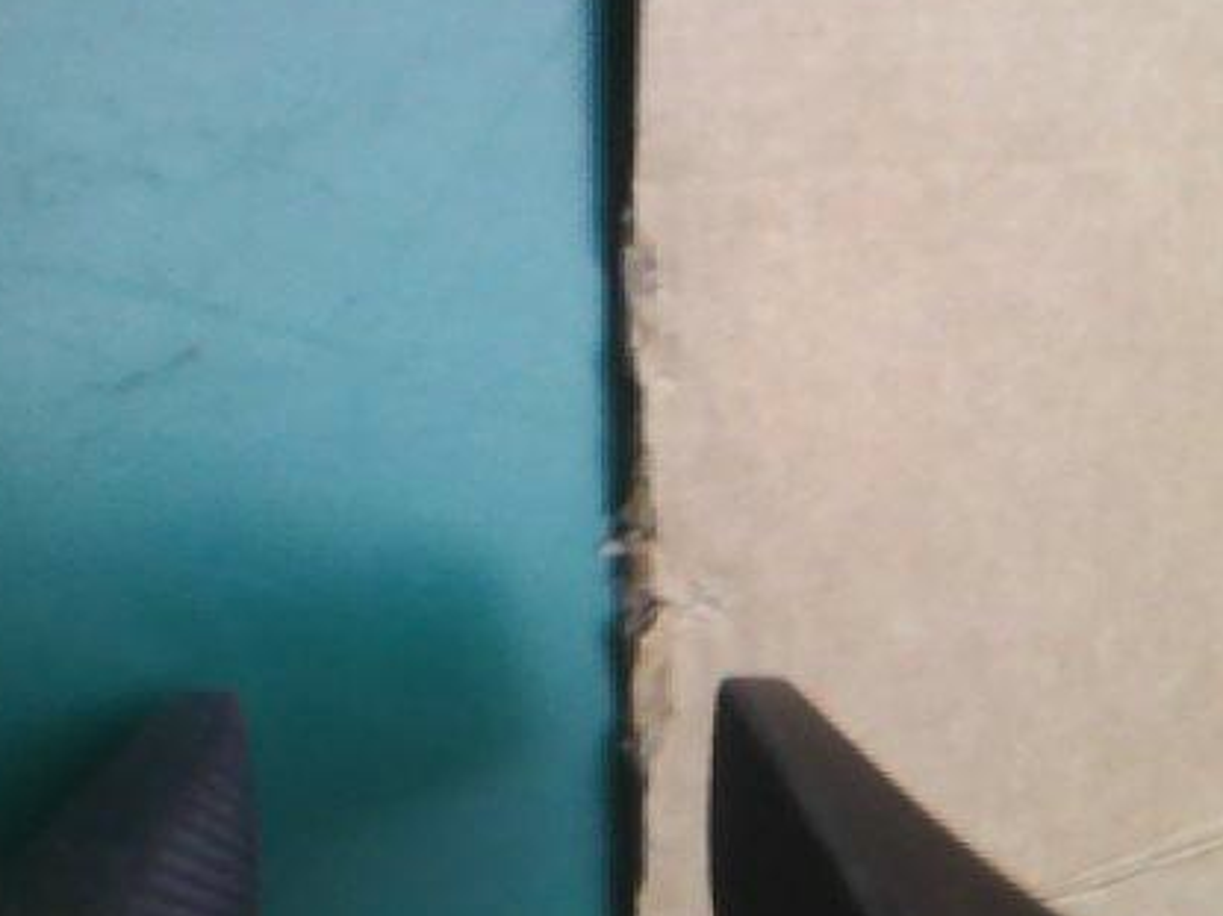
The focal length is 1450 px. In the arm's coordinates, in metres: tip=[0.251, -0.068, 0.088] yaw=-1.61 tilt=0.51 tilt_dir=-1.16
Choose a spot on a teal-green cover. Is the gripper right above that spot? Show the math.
Teal-green cover: at (72, 296)
Spot straight below the gripper: (411, 736)
Gap right in the image ≈ -0.028 m
Gap up in the image ≈ 0.041 m
Image right, in the arm's axes = (cos(yaw), sin(yaw)) = (cos(-1.61), sin(-1.61)) = (-0.039, -0.999)
Image up, in the arm's axes = (-sin(yaw), cos(yaw)) = (0.999, -0.039)
Move = gap right × image right + gap up × image up = -0.028 × (-0.039, -0.999) + 0.041 × (0.999, -0.039) = (0.042, 0.026) m
Goal = tip + move = (0.251, -0.068) + (0.042, 0.026) = (0.293, -0.042) m
Distance to move = √(0.042² + 0.026²) = 0.049 m
Lined up (within 0.02 m)? 0.049 ≥ 0.02, so no
